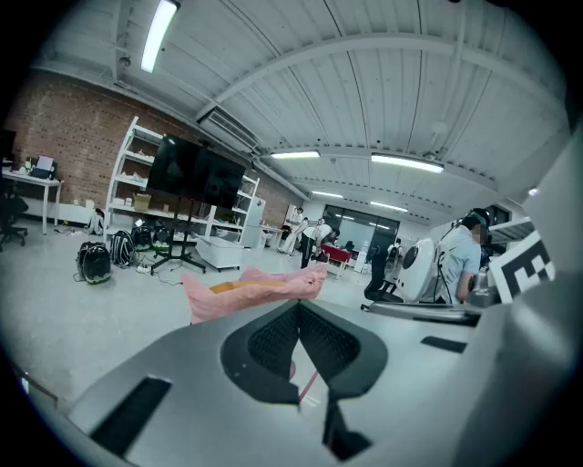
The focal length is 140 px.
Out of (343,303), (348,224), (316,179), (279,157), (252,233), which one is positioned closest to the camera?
(343,303)

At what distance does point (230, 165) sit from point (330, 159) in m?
2.367

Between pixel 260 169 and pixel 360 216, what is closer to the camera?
pixel 260 169

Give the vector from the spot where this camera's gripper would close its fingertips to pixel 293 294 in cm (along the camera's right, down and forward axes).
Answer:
(-0.9, 14.6, 31.8)

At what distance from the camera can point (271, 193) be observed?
15.676 ft

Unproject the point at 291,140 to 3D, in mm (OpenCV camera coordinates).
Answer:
(-45, -2080, 2766)

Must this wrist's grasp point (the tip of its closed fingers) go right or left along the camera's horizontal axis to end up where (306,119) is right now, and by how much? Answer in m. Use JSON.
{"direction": "right", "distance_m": 0.208}

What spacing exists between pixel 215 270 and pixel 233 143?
2.877m

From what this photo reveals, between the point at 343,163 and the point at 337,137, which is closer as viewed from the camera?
the point at 337,137

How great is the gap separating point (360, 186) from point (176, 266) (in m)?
4.845

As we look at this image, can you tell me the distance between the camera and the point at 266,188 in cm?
454.0

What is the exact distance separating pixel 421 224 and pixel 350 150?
4467 millimetres

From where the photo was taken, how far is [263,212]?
473.5cm

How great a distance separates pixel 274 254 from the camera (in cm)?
418.9

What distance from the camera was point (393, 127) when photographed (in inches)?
57.72

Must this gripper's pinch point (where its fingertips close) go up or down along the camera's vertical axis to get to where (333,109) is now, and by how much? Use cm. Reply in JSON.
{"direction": "up", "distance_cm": 188.0}

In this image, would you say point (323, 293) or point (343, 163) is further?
point (343, 163)

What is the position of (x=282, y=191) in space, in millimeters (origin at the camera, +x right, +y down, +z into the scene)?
(-438, -1662, 5283)

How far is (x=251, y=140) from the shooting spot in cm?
272.2

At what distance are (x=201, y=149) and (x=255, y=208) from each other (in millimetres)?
2300

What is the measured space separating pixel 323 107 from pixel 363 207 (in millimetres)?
4289

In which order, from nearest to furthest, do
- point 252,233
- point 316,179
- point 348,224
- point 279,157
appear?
point 279,157
point 252,233
point 316,179
point 348,224

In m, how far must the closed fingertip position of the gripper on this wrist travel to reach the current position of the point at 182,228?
2.020

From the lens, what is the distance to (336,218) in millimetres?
5490

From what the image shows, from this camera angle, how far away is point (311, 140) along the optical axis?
2.549 m

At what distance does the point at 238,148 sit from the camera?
3012 mm

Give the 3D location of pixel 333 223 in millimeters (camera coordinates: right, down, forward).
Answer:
(1652, -423, 5572)
